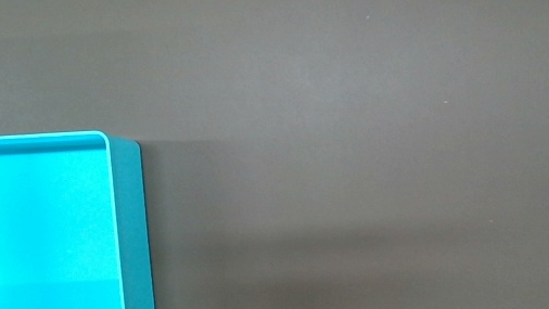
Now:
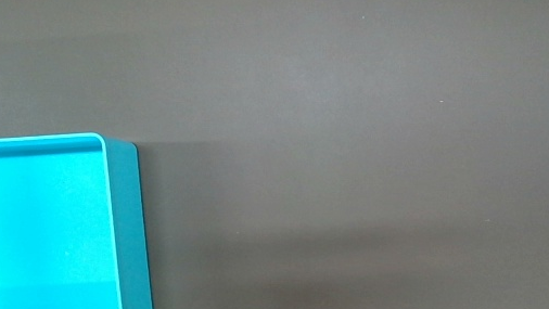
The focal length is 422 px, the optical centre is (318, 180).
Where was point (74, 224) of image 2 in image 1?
[76, 223]
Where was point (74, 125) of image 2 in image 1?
[77, 123]
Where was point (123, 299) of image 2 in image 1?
[126, 298]
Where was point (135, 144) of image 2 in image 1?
[138, 143]
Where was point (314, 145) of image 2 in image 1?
[317, 145]
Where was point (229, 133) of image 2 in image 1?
[232, 132]
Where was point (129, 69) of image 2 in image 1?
[133, 68]
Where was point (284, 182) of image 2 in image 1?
[287, 182]
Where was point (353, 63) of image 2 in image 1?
[357, 63]
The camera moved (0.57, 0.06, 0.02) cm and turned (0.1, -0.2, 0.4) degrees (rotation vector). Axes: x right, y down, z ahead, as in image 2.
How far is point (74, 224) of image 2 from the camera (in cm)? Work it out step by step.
Match in image 1: (76, 223)
Lens distortion: small
Without the rotation = (76, 223) rotated by (-0.1, 0.2, -0.4) degrees = (78, 225)
Disparity in x = 78 - 74 = 4 px, too small to triangulate
Estimated depth ≈ 57.5 cm
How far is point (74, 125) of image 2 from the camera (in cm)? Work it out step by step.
Match in image 1: (77, 123)
Lens distortion: small
Without the rotation = (77, 123) rotated by (-0.1, 0.2, -0.4) degrees = (79, 126)
Disparity in x = 79 - 74 = 5 px, too small to triangulate
Estimated depth ≈ 56.6 cm
